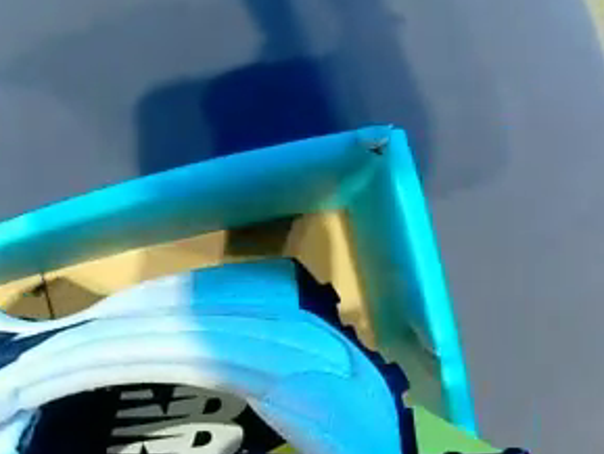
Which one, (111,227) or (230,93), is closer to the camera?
(111,227)

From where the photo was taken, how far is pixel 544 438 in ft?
0.892

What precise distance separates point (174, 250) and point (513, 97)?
25.1 centimetres

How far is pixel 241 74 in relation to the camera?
0.278 metres

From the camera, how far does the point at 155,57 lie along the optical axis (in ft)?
0.912

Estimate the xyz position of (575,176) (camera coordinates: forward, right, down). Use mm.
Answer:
(277, 197, -39)

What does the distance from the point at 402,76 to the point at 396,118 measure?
0.030 m

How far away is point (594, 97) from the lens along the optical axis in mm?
279

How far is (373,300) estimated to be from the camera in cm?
24.8

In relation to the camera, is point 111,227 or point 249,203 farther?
point 249,203

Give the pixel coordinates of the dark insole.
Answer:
[143, 438]

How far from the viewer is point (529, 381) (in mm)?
273

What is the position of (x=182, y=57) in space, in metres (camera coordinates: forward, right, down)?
(0.278, -0.084, -0.113)

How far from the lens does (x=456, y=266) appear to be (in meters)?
0.275

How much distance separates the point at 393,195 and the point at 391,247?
0.029m

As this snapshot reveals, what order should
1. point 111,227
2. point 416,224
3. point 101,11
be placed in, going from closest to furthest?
point 416,224 < point 111,227 < point 101,11

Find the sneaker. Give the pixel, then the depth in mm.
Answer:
[143,356], 85 mm

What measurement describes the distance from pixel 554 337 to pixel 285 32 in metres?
0.287

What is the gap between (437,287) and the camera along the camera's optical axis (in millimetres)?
132
